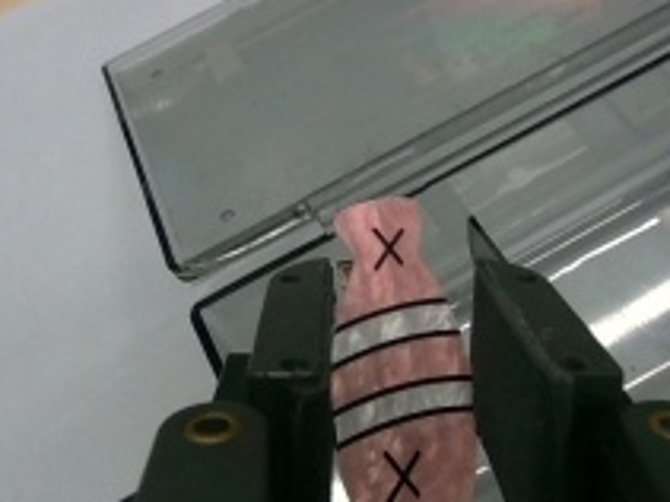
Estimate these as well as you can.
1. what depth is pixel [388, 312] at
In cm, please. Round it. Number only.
9
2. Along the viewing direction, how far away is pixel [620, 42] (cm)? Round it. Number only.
15
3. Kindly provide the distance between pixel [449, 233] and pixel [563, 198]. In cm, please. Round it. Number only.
4
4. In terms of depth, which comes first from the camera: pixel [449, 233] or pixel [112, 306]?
pixel [449, 233]
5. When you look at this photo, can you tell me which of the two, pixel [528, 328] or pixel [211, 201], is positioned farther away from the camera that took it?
pixel [211, 201]
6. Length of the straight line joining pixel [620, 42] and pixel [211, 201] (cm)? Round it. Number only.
10
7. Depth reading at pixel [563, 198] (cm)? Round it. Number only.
17
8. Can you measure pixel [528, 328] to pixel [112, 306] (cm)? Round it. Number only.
14
